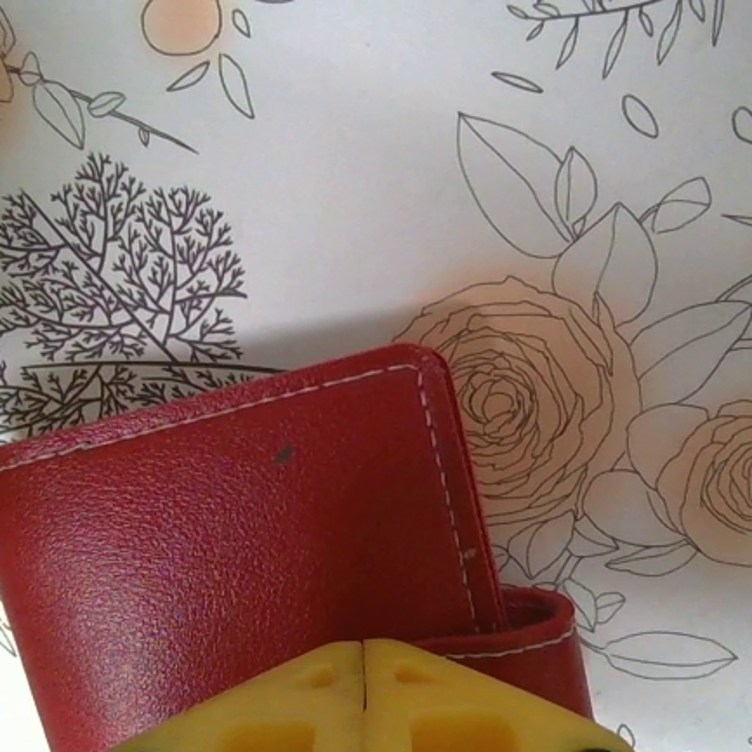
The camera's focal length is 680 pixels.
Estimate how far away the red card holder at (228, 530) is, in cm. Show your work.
Real size ≈ 7.4 cm
Opposite edges: (17, 650), (485, 531)
Size in pixels = √((485 - 17)² + (650 - 531)²) = 483 px
Depth = focal length · real size / size in pixels = 680 · 7.4 / 483 = 10.4 cm
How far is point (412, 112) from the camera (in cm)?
10.3
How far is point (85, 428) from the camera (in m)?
0.098
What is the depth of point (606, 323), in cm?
10.4
